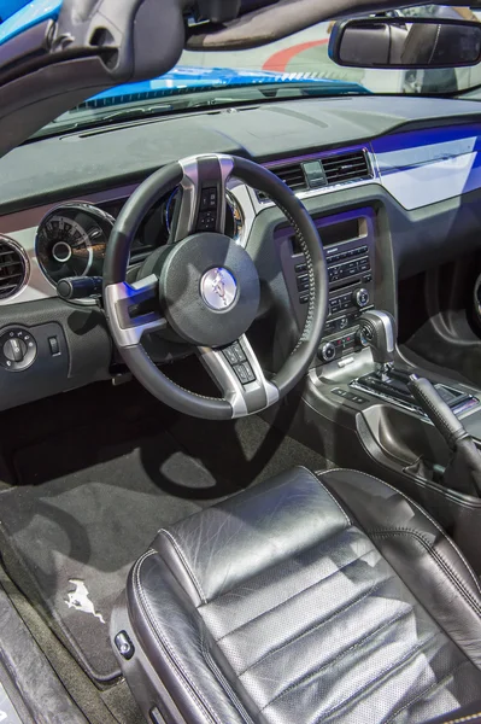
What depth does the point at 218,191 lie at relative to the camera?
1.41 meters

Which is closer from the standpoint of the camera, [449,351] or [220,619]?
[220,619]

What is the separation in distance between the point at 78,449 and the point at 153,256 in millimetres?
1205

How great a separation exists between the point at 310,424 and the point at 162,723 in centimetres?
99

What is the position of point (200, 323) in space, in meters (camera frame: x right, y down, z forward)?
(-0.08, -0.08, 1.40)

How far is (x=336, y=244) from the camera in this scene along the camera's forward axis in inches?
82.8

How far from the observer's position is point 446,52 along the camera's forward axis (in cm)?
228

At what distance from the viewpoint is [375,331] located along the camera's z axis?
2107 millimetres

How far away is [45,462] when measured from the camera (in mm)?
2381

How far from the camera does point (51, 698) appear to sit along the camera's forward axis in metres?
1.51

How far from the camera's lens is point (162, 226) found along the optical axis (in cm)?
166

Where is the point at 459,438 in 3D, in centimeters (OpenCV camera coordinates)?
(51, 18, 157)

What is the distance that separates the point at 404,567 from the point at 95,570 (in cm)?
103

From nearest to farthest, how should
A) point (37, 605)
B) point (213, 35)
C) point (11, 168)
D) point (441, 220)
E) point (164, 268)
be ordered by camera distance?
1. point (213, 35)
2. point (164, 268)
3. point (11, 168)
4. point (37, 605)
5. point (441, 220)

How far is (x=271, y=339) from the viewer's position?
2.12m

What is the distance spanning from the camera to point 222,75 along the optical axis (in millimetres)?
2426

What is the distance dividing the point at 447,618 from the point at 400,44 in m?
1.58

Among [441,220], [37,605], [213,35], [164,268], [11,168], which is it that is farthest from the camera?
[441,220]

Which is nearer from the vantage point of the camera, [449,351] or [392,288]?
[392,288]

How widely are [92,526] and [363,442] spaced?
3.12 ft

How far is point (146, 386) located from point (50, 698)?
2.45ft

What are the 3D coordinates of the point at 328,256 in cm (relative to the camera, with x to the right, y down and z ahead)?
(27, -32, 207)

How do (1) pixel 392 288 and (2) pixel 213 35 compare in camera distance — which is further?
(1) pixel 392 288
